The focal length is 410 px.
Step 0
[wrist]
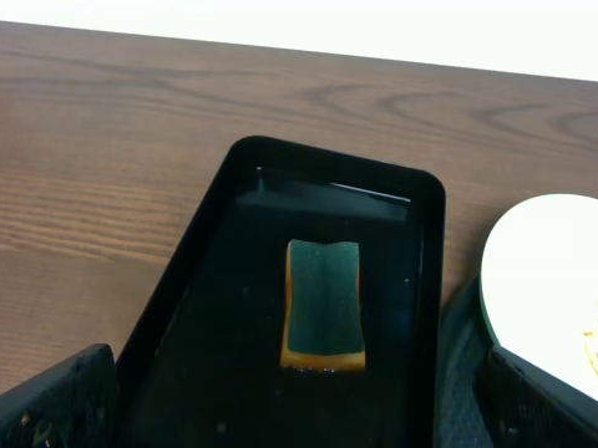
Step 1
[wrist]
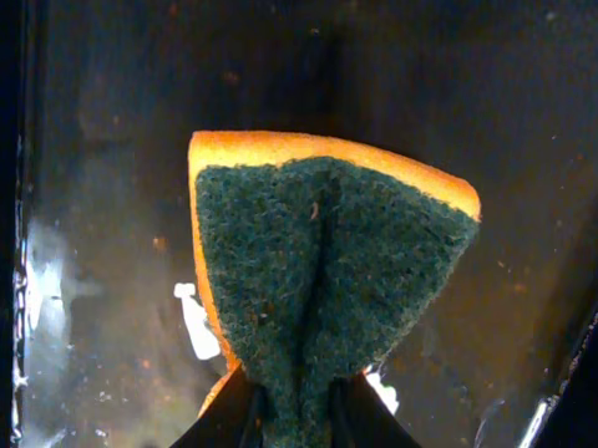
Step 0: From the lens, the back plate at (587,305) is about 30.0 cm away.
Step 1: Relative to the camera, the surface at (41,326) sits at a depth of 13.1 cm.
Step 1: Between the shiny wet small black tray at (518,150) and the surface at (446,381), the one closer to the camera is the shiny wet small black tray at (518,150).
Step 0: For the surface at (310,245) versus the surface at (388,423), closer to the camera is the surface at (388,423).
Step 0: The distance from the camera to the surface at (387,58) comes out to 52.7 cm.
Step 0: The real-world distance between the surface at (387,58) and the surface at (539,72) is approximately 20.0 cm.
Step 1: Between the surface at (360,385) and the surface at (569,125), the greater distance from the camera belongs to the surface at (569,125).
